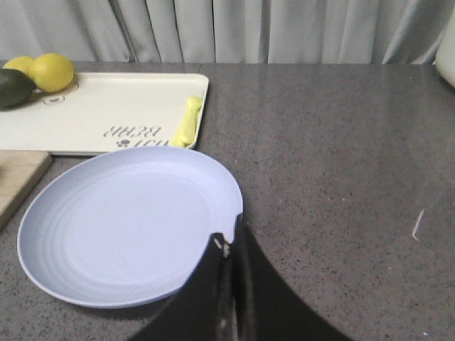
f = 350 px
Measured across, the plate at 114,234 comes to 219 millimetres.
